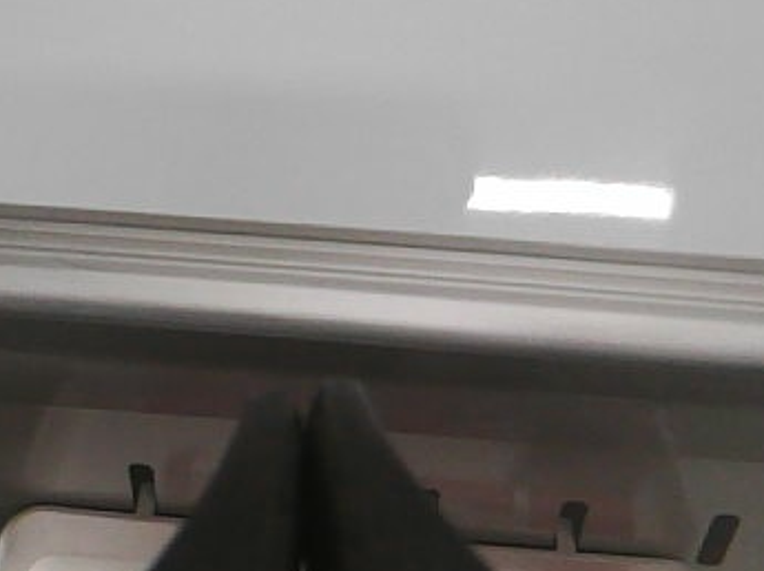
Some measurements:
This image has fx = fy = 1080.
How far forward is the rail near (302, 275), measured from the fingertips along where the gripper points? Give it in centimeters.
8.1 centimeters.
